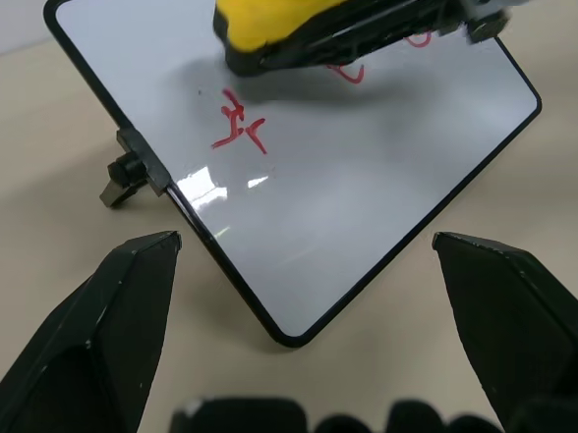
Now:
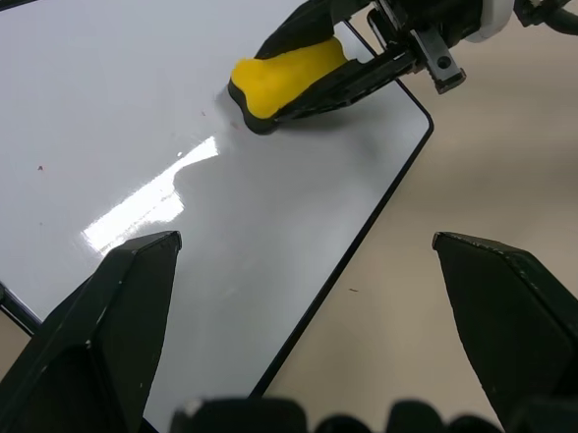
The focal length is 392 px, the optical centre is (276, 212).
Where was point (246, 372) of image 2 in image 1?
[336, 285]
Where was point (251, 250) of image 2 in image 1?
[353, 189]
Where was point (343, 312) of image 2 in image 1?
[425, 258]
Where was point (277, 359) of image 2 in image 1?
[363, 282]
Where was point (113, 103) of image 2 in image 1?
hidden
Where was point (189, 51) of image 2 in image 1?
hidden
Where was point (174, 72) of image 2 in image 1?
hidden
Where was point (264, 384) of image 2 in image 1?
[350, 299]
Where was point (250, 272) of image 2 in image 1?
[350, 207]
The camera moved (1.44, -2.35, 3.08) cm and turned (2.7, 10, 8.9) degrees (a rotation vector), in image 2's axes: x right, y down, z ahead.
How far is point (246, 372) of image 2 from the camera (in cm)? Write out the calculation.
In image 1: (336, 285)
Lens distortion: small
With the camera's turn undone = (336, 285) rotated by (-2.7, -10, -8.9) degrees = (280, 298)
Shift in y = 298 − 372 = -74 px
Pixels from centre = 298 − 212 = 86 px
Depth = (focal length × move down − pixels from centre × move ahead) ÷ shift = (392 × (-2.35) − 86 × 3.08) ÷ (-74) = (-921.2 − 264.88) ÷ (-74) = -1186.08 ÷ (-74) = 16.0 cm
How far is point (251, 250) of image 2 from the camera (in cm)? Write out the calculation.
In image 1: (353, 189)
Lens distortion: small
With the camera's turn undone = (353, 189) rotated by (-2.7, -10, -8.9) degrees = (281, 202)
Shift in y = 202 − 250 = -48 px
Pixels from centre = 202 − 212 = -10 px
Depth = (focal length × move down − pixels from centre × move ahead) ÷ shift = (392 × (-2.35) − (-10) × 3.08) ÷ (-48) = (-921.2 − (-30.8)) ÷ (-48) = -890.4 ÷ (-48) = 18.6 cm
